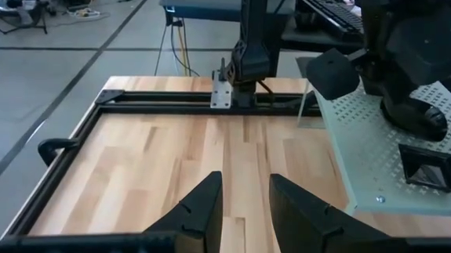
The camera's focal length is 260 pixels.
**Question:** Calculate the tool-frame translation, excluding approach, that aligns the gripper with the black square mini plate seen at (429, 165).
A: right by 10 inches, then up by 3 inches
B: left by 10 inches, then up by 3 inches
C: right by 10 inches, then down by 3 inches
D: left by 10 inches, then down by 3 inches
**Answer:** C: right by 10 inches, then down by 3 inches

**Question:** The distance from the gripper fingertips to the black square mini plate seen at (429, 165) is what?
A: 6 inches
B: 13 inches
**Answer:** B: 13 inches

